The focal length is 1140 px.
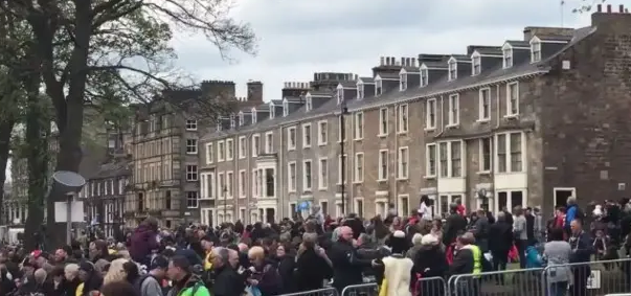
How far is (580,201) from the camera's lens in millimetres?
51704

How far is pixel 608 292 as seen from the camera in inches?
772

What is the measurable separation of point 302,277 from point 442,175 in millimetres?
42131

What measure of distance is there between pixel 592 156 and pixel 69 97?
2951 centimetres

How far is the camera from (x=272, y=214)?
7943 centimetres

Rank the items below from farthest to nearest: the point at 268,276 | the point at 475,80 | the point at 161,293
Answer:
the point at 475,80 → the point at 268,276 → the point at 161,293

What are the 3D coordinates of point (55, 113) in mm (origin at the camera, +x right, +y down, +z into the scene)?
(-7347, -978, 32246)

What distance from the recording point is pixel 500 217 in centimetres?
2614

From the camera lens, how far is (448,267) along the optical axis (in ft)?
61.9

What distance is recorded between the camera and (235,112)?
30932mm

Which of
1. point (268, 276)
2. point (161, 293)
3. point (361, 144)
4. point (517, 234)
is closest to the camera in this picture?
point (161, 293)

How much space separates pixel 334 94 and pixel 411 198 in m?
17.4

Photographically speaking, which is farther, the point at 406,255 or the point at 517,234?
the point at 517,234

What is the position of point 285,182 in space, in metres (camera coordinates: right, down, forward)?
(-2.09, 2.38, 78.31)

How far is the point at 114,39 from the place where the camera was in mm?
32654

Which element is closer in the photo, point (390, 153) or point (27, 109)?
point (27, 109)

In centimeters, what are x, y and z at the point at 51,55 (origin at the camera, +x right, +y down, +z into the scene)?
(-715, -250, 3088)

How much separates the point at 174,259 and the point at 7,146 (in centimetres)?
2795

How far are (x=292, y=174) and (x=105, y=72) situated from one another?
152 feet

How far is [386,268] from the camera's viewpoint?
1599 cm

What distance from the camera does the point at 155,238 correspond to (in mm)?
22223

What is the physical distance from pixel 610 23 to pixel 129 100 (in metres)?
30.2

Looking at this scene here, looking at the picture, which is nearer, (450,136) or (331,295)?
(331,295)
